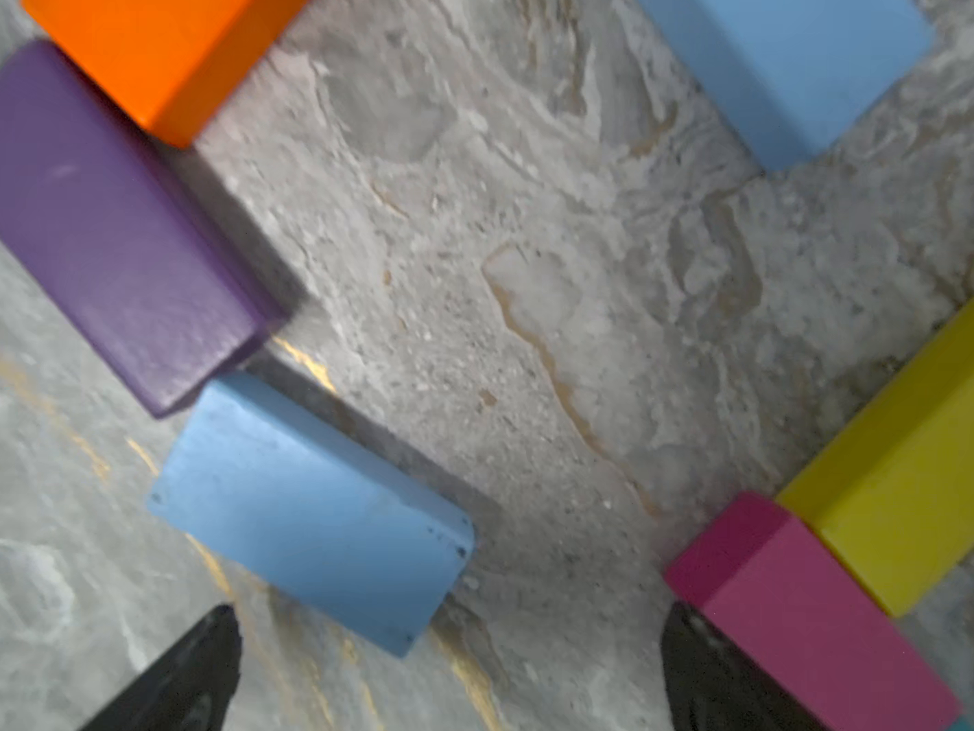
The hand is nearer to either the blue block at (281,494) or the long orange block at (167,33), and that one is the blue block.
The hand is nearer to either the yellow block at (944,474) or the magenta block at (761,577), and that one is the magenta block.
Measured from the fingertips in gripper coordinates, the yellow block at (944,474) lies 10.0 cm to the right, 2.7 cm up and 1.4 cm forward.
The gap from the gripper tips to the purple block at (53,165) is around 11.2 cm.
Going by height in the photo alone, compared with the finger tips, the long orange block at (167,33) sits higher.
